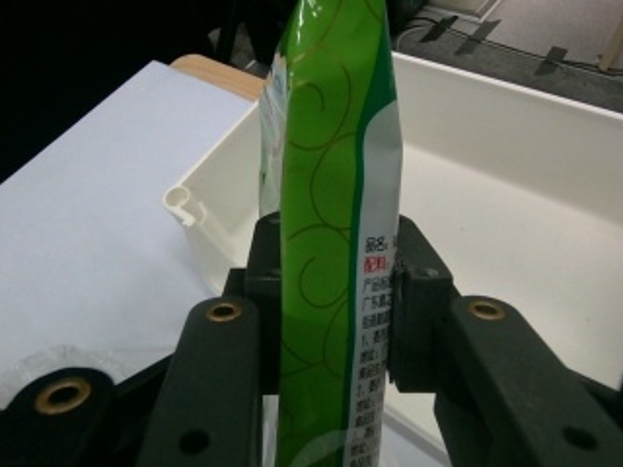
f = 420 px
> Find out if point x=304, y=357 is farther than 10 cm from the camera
no
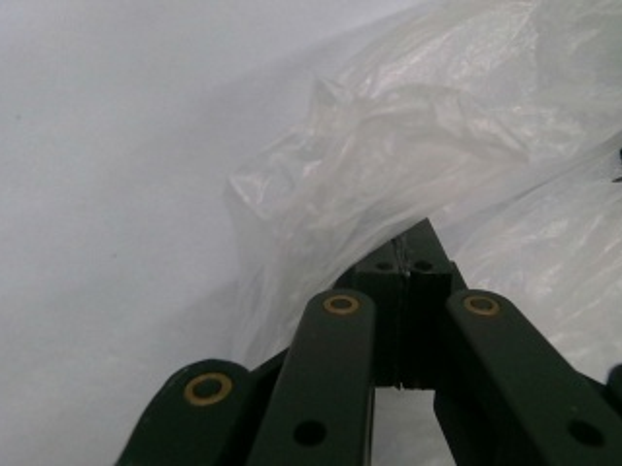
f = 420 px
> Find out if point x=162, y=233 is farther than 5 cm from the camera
yes
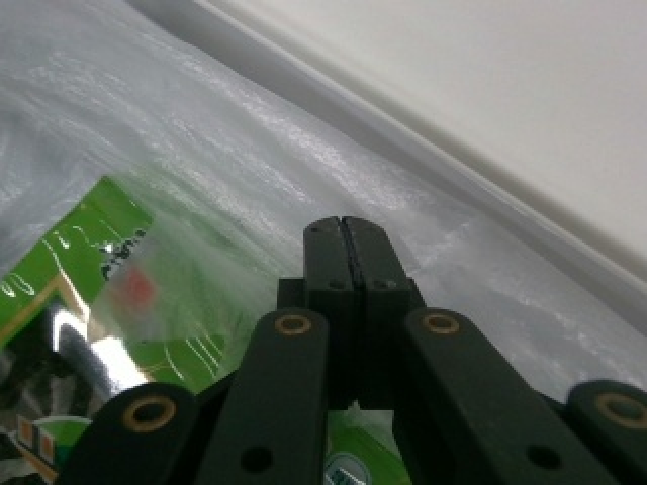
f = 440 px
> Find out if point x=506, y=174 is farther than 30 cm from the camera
no
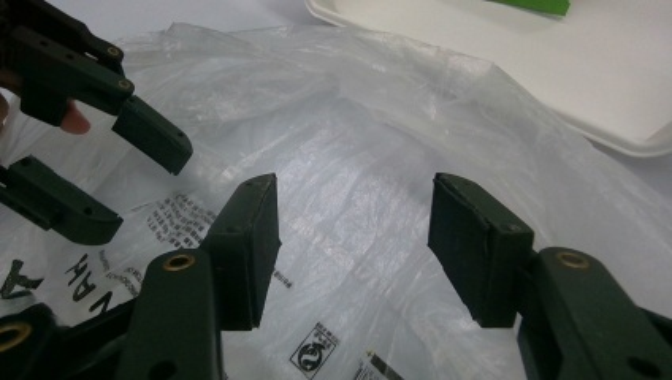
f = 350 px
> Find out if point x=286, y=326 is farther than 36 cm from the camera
no
